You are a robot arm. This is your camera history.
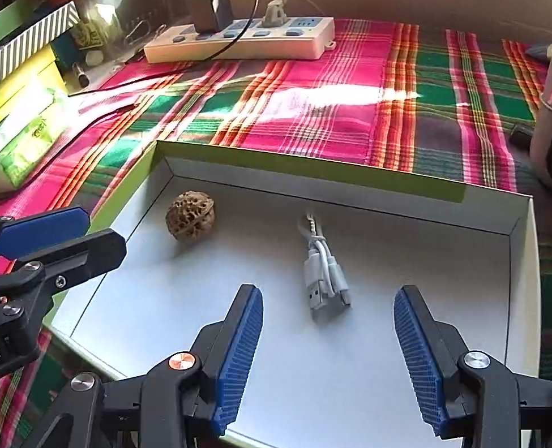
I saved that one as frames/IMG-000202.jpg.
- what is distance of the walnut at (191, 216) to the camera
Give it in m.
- The camera is 0.198 meters from the walnut at (191, 216).
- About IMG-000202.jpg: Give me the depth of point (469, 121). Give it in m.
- 0.243 meters, roughly.
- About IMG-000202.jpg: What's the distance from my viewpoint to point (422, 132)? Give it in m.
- I'd estimate 0.241 meters.
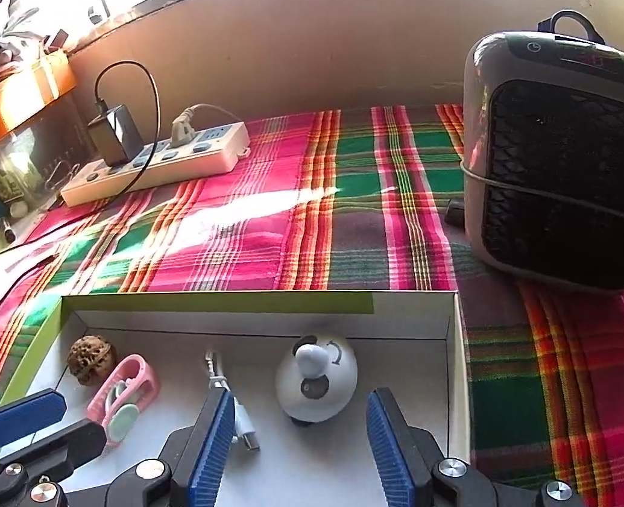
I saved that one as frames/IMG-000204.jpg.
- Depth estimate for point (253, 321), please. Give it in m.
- Its depth is about 0.188 meters.
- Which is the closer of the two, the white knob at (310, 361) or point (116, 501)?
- Point (116, 501), it seems.
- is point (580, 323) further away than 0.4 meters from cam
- No.
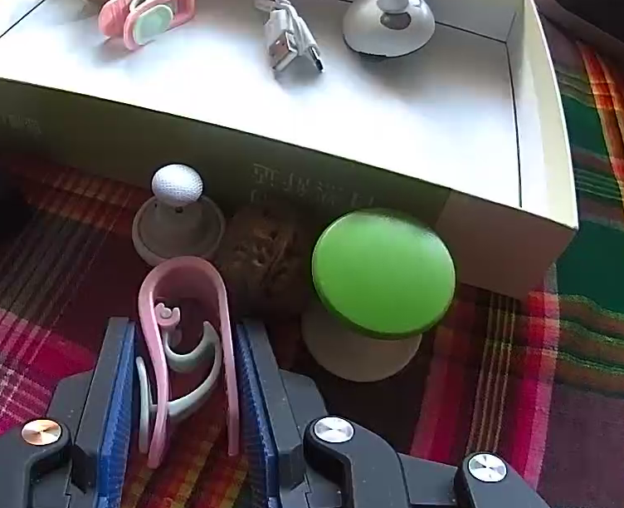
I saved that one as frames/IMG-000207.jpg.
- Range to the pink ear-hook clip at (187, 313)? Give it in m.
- Roughly 0.121 meters.
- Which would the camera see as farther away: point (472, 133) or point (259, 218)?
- The more distant is point (472, 133).
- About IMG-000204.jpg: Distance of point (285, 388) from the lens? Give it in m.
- That's 0.154 meters.
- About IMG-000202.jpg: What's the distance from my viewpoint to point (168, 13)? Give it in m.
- Its depth is about 0.546 meters.
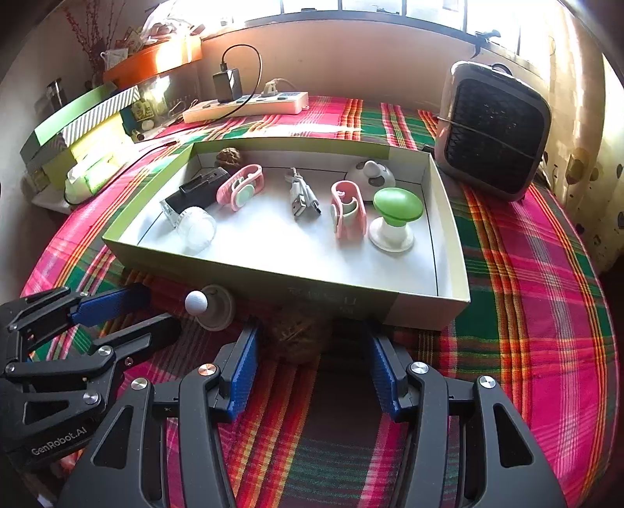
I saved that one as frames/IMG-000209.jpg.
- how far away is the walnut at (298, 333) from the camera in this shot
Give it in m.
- 0.103 meters from the camera.
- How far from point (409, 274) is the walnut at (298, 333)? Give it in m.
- About 0.083 meters.
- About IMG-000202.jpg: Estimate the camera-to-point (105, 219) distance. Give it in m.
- Looks like 0.203 meters.
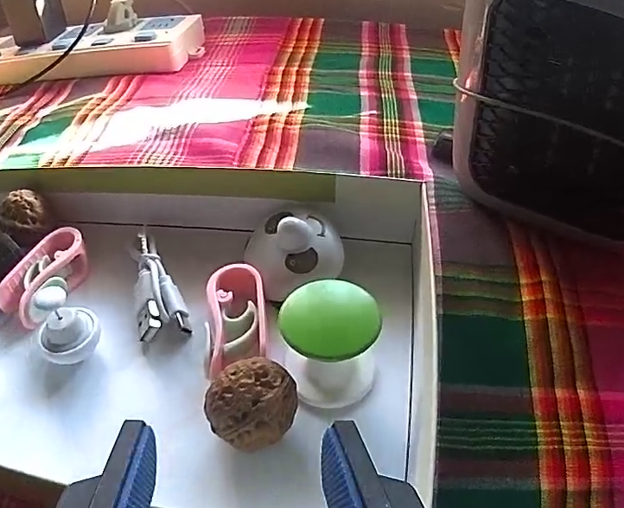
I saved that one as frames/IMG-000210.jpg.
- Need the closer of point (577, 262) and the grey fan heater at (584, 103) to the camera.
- I'd say the grey fan heater at (584, 103).
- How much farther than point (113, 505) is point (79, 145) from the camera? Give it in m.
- Estimated 0.233 meters.
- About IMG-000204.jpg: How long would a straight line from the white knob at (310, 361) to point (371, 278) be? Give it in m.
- Straight line: 0.081 meters.
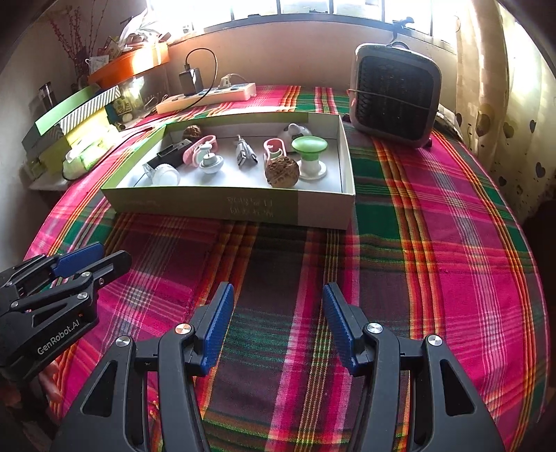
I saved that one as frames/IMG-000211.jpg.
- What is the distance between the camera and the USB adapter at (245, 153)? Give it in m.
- I'd estimate 0.210 meters.
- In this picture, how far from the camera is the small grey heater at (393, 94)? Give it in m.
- 0.186 meters from the camera.
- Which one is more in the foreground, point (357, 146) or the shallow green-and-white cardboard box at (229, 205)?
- The shallow green-and-white cardboard box at (229, 205), it seems.
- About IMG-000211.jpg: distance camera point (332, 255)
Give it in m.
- Roughly 0.144 meters.
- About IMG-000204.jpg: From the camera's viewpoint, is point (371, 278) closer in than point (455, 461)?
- No.
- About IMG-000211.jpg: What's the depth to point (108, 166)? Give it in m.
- Close to 0.281 meters.
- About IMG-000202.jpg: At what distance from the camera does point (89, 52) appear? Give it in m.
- Depth: 0.492 meters.
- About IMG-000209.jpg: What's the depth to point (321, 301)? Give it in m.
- It's about 0.117 meters away.
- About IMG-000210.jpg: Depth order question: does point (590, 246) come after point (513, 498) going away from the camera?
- Yes.
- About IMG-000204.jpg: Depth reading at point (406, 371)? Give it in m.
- Roughly 0.163 meters.
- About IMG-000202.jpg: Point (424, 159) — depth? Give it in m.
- Maybe 0.223 meters.
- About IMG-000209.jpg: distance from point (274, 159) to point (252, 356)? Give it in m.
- They're about 0.182 meters apart.
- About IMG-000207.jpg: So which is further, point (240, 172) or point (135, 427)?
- Point (240, 172) lies farther out.
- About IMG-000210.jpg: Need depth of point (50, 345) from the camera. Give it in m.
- Its depth is about 0.181 meters.
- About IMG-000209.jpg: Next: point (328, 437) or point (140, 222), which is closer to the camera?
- Point (328, 437) is the nearer one.
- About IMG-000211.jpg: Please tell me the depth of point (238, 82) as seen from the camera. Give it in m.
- Its depth is about 0.451 meters.
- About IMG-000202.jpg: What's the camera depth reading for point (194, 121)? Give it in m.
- Around 0.302 meters.
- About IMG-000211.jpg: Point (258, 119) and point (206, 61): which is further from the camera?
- Looks like point (206, 61).
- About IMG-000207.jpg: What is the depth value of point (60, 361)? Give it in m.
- It's about 0.121 meters away.
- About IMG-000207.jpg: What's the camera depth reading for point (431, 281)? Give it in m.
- Approximately 0.113 meters.
